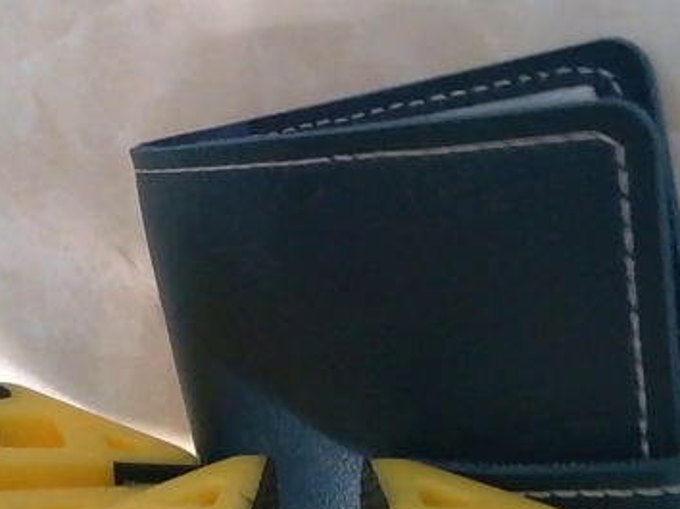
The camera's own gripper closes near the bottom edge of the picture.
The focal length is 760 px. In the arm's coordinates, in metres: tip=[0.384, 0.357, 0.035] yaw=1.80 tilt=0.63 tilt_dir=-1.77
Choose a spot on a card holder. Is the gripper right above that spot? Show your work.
Card holder: pixel (415, 296)
Spot straight below the gripper: (348, 472)
Gap right in the picture ≈ 0.010 m
Gap up in the picture ≈ 0.026 m
Picture right, in the arm's axes = (cos(yaw), sin(yaw)) = (cos(1.80), sin(1.80)) = (-0.227, 0.974)
Picture up, in the arm's axes = (-sin(yaw), cos(yaw)) = (-0.974, -0.227)
Move = gap right · picture right + gap up · picture up = 0.010 · (-0.227, 0.974) + 0.026 · (-0.974, -0.227) = (-0.028, 0.004) m
Target = tip + move = (0.384, 0.357) + (-0.028, 0.004) = (0.356, 0.361) m
Distance to move = √((-0.028)² + 0.004²) = 0.028 m
Lined up (within 0.02 m)? 0.028 ≥ 0.02, so no
